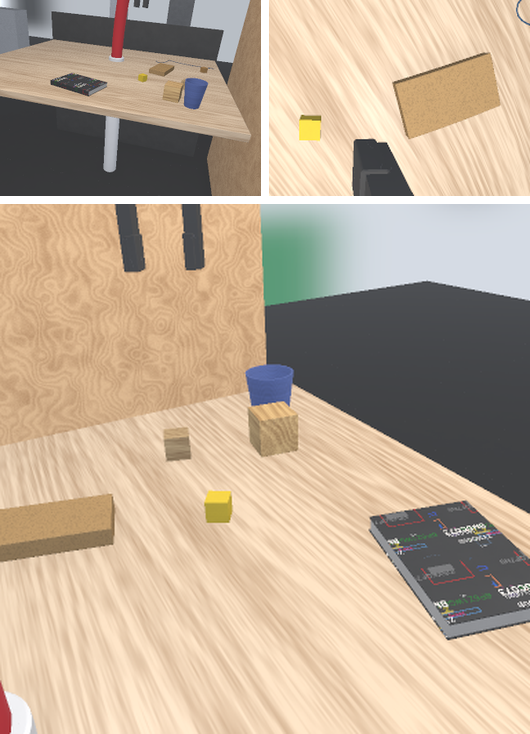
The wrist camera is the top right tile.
Euclidean distance the box located at column 447, row 94 to the cube located at column 310, row 128 (centimeters) = 19.9
estimated 3D distance, the surface at column 290, row 134 to the surface at column 286, row 59 (centimeters) = 11.1
the cube located at column 310, row 128 distance from viewpoint (centimeters) = 39.8
